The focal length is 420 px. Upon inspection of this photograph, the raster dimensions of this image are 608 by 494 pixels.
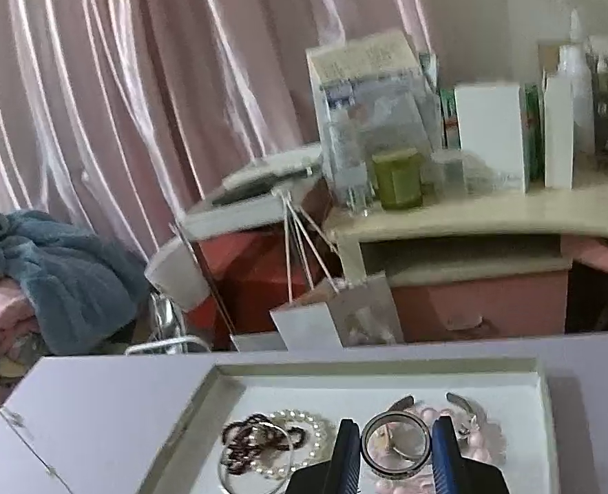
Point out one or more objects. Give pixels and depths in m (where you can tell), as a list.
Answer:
- tray (377,368): 0.333 m
- silver ring-shaped bangle (396,444)
- chain (40,464)
- pink bead bracelet (478,441)
- cluttered desk (604,209): 0.538 m

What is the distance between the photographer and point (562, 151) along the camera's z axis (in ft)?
1.969

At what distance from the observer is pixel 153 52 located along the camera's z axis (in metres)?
0.949

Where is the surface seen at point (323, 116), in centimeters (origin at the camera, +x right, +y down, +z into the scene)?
(2.8, -24.7, 77.8)

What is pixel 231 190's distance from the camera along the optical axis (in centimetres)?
81.5

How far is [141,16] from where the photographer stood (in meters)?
0.896

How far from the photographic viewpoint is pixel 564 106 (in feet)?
1.857

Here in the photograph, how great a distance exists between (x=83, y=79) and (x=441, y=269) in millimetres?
1080

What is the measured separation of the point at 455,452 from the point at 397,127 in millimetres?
657

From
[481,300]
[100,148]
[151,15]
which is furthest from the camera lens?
[100,148]

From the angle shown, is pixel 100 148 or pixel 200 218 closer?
pixel 200 218

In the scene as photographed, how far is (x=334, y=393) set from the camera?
34.5 centimetres

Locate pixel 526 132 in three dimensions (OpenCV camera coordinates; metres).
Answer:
(0.350, -0.203, 0.615)

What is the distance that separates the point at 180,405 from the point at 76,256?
2.889 feet

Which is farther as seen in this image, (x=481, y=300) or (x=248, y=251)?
(x=248, y=251)

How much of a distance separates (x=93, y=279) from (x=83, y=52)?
25.02 inches

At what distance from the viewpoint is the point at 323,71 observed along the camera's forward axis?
2.501ft

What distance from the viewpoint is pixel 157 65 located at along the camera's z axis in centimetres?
96.5
